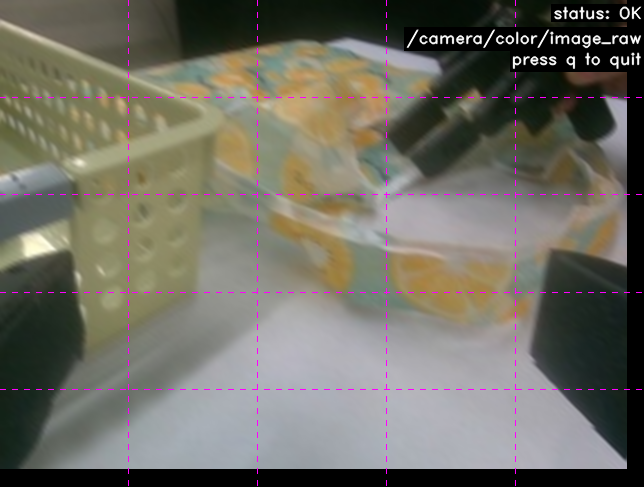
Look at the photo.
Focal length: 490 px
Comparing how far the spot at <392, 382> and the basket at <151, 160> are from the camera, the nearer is the basket at <151, 160>.
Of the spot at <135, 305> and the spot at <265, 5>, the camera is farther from the spot at <265, 5>.
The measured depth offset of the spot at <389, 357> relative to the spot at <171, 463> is 5.0 cm.
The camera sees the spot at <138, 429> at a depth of 15.6 cm.
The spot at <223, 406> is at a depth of 16.9 cm.
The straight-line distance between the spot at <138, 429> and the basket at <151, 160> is 8.9 cm.
